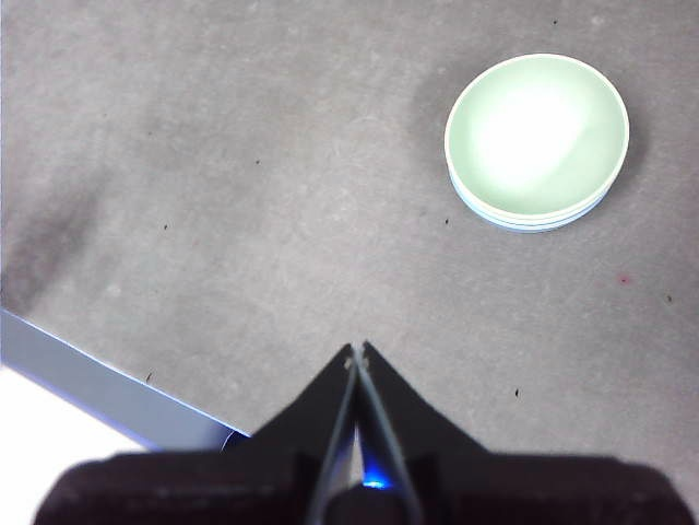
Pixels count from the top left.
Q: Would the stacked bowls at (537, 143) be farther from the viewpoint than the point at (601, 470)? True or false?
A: True.
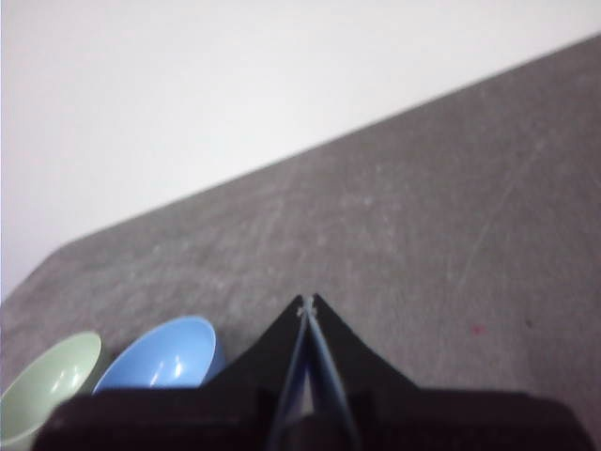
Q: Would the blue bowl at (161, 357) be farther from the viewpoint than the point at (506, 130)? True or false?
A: False.
